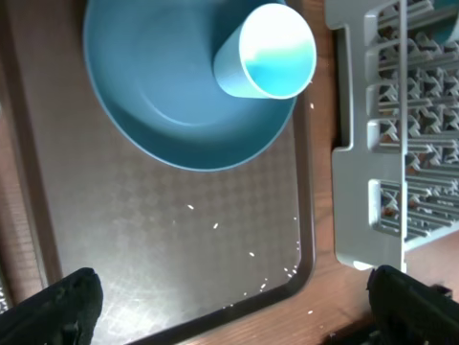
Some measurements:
Prompt: Give the lateral move that would center the gripper on the glossy blue plate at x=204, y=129.
[A] right: 3.0 centimeters
[B] left: 3.0 centimeters
Response: B

Prompt: Along the gripper's pointing direction, how far is the fingertip plane from the glossy blue plate?
[A] 24.4 centimeters
[B] 12.7 centimeters
Response: A

